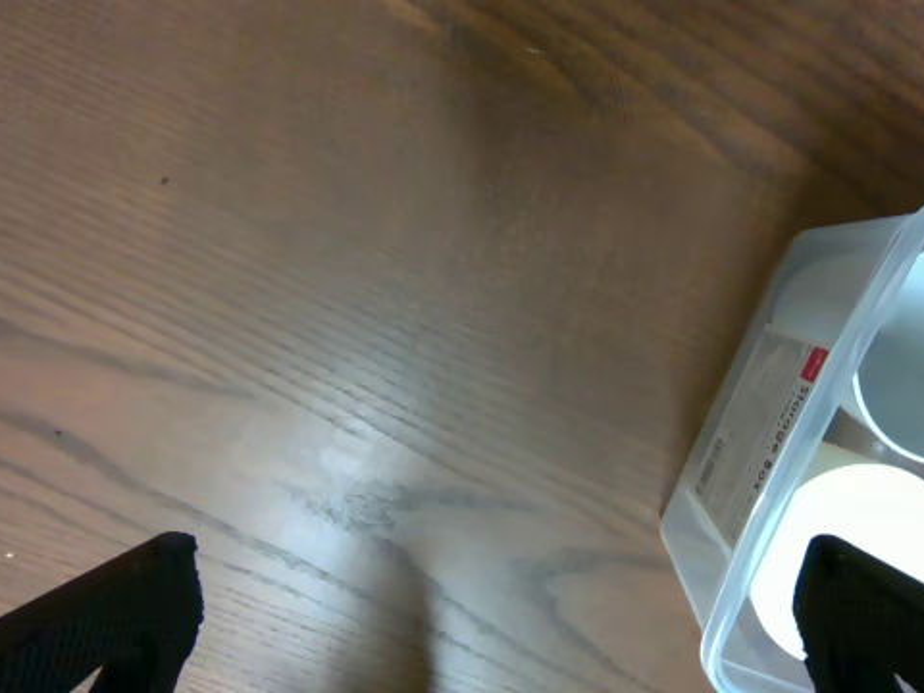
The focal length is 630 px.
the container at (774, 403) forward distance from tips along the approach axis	5 inches
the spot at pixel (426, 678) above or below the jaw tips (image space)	below
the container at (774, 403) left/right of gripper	right
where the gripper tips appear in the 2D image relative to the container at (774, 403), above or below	below
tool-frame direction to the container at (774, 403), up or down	down
